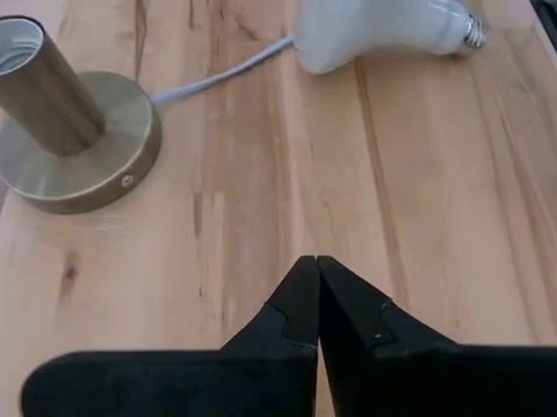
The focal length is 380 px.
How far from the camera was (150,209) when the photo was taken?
22.0 cm

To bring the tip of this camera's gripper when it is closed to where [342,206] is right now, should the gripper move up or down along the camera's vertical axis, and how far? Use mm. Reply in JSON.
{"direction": "up", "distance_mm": 21}

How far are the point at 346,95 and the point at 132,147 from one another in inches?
5.55

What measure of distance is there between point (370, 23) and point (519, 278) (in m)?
0.166

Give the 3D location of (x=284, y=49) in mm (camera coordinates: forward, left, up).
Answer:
(273, -5, 116)

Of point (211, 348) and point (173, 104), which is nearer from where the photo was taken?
point (211, 348)

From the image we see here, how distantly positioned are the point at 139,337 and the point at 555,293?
0.693ft

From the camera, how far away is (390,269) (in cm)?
19.7

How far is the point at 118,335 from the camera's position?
189 millimetres

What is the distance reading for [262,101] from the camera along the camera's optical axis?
252mm

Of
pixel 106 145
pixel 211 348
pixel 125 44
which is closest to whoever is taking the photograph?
pixel 211 348

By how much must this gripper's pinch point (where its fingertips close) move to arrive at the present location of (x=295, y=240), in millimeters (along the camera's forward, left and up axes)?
(98, 2, 3)

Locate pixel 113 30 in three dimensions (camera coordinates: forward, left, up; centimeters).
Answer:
(29.1, 12.8, 13.8)

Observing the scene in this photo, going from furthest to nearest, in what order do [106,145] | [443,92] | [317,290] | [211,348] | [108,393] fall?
[443,92] → [106,145] → [211,348] → [317,290] → [108,393]

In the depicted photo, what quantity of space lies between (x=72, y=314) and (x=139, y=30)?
215 millimetres

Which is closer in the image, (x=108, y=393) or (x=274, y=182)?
(x=108, y=393)

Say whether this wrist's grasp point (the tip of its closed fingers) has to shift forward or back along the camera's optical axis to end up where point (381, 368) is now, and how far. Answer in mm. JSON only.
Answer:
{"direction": "back", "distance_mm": 54}

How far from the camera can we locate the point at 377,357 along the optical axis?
5.7 cm

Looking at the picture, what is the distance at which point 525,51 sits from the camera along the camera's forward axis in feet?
0.855

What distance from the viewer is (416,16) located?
23.3cm

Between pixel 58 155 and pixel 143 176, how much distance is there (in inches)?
1.98

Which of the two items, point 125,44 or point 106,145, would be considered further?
point 125,44

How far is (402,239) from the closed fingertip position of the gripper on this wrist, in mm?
110

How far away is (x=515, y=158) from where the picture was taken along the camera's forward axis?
0.223 m

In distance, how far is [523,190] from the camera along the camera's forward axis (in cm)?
21.3

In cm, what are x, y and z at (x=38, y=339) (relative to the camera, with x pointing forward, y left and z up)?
(19.0, 12.2, -6.7)

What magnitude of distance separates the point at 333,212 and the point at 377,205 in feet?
0.084
